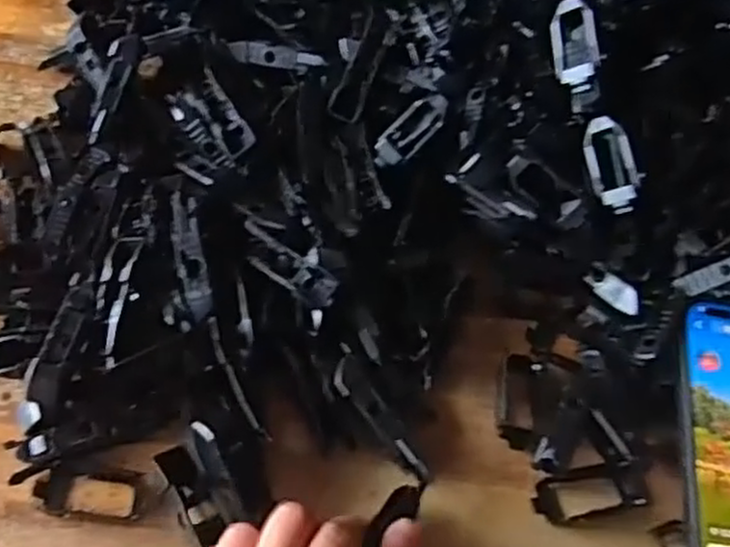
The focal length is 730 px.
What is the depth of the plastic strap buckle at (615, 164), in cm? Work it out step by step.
Edges: (595, 117), (625, 211)
Real size ≈ 5.2 cm
Apparent size = √((625 - 595)² + (211 - 117)²) = 99 px
Depth = focal length × real size / apparent size = 730 × 5.2 / 99 = 38.3 cm
